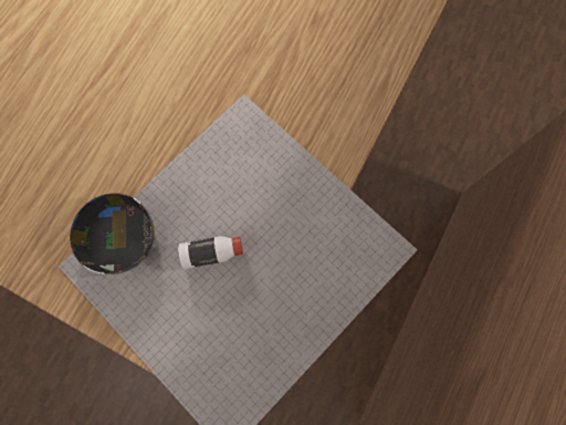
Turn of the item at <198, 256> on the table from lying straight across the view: 10 deg
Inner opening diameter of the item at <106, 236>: 0.130 m
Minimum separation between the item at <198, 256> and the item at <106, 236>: 0.044 m
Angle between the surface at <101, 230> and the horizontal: 0 deg
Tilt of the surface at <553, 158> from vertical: 0 deg
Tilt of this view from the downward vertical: 14 deg
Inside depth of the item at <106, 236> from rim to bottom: 0.040 m
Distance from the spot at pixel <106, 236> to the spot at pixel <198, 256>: 0.175 m
